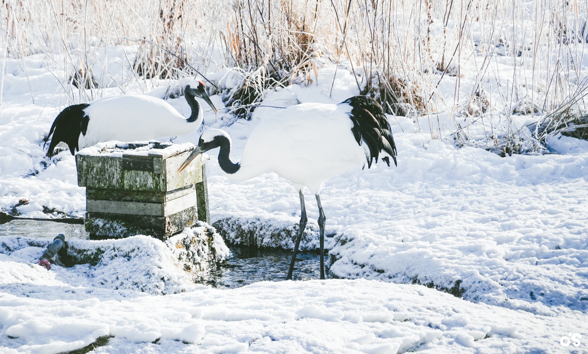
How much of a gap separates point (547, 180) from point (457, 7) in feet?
9.53

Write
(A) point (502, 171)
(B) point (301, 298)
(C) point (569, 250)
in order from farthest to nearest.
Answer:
1. (A) point (502, 171)
2. (C) point (569, 250)
3. (B) point (301, 298)

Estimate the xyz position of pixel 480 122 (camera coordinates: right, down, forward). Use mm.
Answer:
(2311, -678, 12852)

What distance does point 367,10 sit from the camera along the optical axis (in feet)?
38.1

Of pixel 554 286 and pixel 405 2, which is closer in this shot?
pixel 554 286

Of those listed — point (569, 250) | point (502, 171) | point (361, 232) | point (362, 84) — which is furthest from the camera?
point (362, 84)

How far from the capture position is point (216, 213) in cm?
930

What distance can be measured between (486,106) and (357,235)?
21.3ft

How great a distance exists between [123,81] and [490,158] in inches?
299

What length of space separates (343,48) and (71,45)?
4031 millimetres

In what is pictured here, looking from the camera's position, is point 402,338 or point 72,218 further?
point 72,218

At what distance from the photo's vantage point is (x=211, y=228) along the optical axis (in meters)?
8.05

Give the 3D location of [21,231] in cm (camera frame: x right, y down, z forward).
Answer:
(-220, 44, 837)

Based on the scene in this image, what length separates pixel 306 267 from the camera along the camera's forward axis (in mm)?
8195

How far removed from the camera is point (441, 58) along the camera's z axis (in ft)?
53.2

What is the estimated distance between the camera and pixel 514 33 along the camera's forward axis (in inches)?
438

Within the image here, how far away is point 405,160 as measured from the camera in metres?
11.1

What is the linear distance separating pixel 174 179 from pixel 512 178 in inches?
163

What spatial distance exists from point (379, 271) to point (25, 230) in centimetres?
306

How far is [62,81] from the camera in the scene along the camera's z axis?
14117 millimetres

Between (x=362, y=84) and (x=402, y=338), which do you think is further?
(x=362, y=84)

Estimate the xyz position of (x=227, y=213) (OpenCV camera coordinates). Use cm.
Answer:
(-59, 33, 920)

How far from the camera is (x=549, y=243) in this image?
6762 mm
